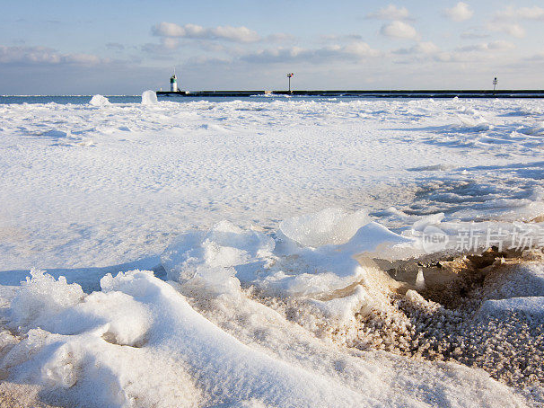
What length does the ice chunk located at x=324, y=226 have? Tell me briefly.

I'd put the ice chunk located at x=324, y=226 at 0.45 m.

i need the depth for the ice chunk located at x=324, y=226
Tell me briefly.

About 2.68 m.

